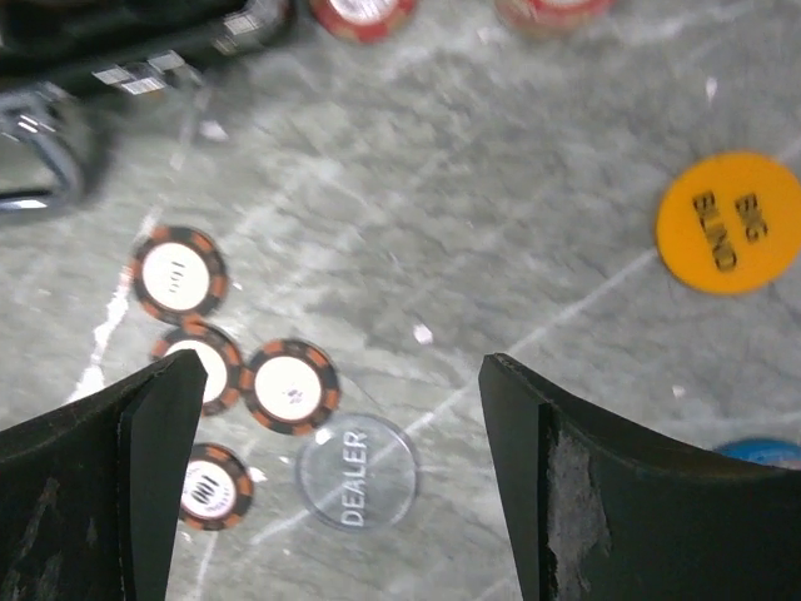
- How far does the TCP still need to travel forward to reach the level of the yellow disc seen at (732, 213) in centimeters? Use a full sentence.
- Along the gripper's pointing direction, the yellow disc seen at (732, 213) lies ahead of the fingertips by 6.2 centimetres.
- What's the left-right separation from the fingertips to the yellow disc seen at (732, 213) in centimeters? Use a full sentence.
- The side offset from the fingertips to the yellow disc seen at (732, 213) works out to 13.5 centimetres to the right.
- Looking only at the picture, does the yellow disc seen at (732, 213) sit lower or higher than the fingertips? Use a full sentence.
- The yellow disc seen at (732, 213) is higher in the picture.
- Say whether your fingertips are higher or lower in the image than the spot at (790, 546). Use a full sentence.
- In the image, the fingertips appear higher than the spot at (790, 546).
